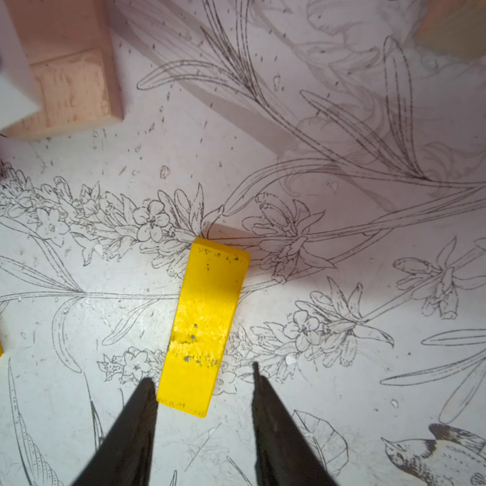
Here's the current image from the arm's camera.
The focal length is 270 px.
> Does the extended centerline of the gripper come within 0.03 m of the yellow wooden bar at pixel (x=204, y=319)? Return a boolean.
true
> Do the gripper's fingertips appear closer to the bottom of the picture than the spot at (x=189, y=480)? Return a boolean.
false
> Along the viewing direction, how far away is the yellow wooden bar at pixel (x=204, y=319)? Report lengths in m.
0.143 m
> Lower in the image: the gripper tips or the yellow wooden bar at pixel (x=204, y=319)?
the gripper tips
